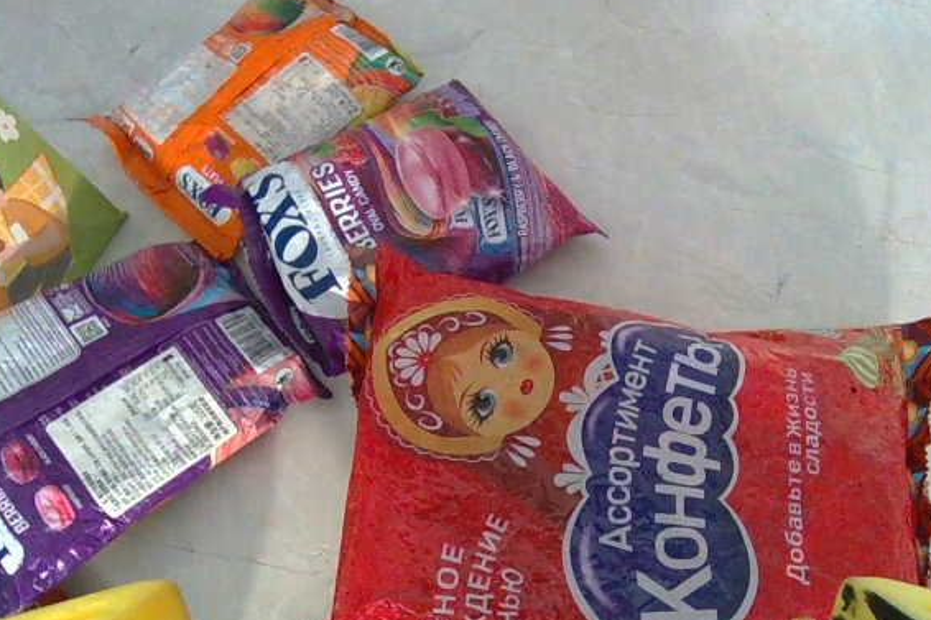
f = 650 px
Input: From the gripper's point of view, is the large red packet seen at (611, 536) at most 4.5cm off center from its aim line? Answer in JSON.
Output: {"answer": false}
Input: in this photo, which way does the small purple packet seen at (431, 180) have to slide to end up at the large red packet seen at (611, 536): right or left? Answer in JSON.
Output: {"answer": "right"}
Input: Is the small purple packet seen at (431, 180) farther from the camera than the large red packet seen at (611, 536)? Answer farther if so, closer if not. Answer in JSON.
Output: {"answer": "farther"}
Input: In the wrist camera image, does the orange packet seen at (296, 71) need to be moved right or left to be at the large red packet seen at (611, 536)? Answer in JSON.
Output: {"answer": "right"}
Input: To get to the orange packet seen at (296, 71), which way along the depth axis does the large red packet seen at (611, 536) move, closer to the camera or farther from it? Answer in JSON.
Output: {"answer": "farther"}
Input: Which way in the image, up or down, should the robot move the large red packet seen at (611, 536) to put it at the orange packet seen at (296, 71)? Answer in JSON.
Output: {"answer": "up"}
